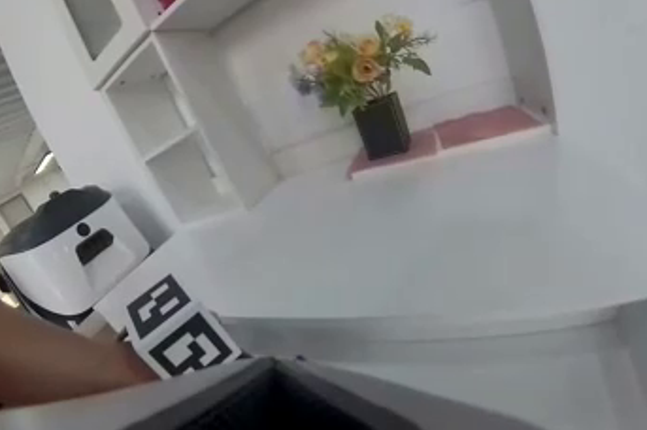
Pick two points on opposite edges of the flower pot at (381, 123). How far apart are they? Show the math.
Real size ≈ 9.4 cm
Edges: (361, 134), (404, 120)
Size in the image = √((404 - 361)² + (134 - 120)²) = 45 px
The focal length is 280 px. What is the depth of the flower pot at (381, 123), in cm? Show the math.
Distance = focal length · real size / size in the image = 280 · 9.4 / 45 = 58.5 cm
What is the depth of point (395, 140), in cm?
56.2
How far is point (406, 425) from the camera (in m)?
0.062
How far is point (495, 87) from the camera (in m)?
0.549
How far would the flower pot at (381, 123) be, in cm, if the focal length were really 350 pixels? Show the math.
Distance = focal length · real size / size in the image = 350 · 9.4 / 45 = 73.1 cm
